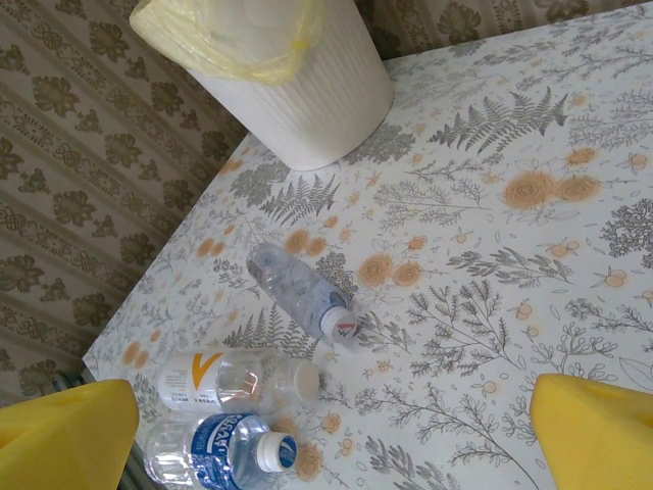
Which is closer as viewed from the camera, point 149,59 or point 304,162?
point 304,162

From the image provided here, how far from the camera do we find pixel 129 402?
0.092 metres

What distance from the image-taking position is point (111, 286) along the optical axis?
0.779 metres

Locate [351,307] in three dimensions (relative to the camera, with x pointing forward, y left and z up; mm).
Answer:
(425, -23, -67)

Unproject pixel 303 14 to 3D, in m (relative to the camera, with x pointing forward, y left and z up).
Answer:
(0.441, 0.029, 0.257)

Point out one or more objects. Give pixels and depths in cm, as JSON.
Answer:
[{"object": "bottles", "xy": [301, 291], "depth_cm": 42.0}]

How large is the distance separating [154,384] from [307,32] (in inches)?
19.48

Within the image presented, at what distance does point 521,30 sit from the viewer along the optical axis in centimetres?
54.9

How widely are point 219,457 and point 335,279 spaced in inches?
8.51

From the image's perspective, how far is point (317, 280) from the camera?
0.430 metres

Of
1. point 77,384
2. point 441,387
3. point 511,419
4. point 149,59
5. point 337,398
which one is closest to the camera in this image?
point 511,419

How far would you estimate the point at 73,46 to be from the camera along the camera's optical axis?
2.255 ft

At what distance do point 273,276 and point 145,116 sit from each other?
537mm

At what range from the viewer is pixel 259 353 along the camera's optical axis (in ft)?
1.309

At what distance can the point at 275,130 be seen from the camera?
0.562 m

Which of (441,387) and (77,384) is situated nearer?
(441,387)

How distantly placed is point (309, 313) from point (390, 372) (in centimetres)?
9.4

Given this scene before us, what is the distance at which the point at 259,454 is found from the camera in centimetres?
33.0
